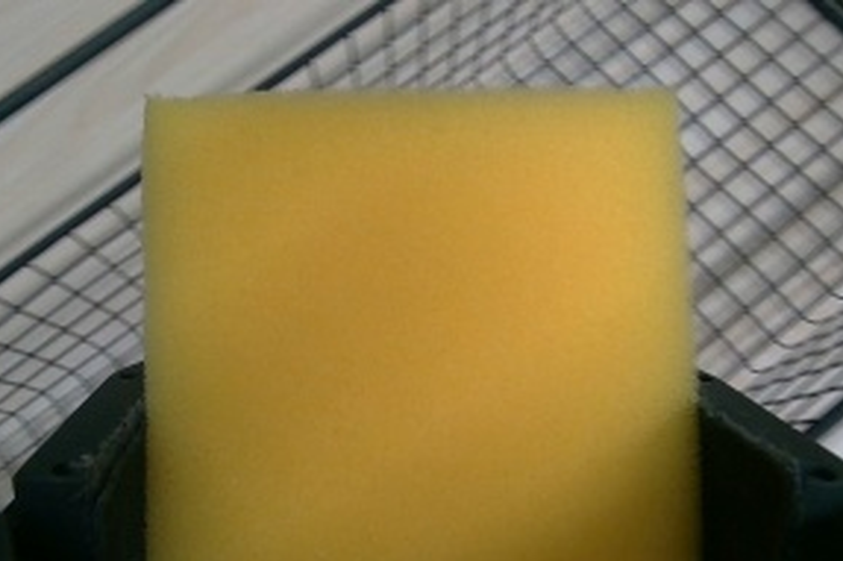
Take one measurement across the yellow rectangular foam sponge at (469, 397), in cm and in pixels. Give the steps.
Physical size ≈ 6.7 cm
Edge pixels: (148, 397), (694, 397)
Size in pixels = 694 - 148 = 546 px
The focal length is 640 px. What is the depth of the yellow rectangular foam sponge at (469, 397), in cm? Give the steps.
Distance from the camera = focal length · physical size / size in pixels = 640 · 6.7 / 546 = 7.9 cm
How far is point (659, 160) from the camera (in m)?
0.077
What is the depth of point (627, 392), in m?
0.077
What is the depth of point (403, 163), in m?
0.076
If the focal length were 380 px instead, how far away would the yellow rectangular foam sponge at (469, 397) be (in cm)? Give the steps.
Distance from the camera = focal length · physical size / size in pixels = 380 · 6.7 / 546 = 4.7 cm
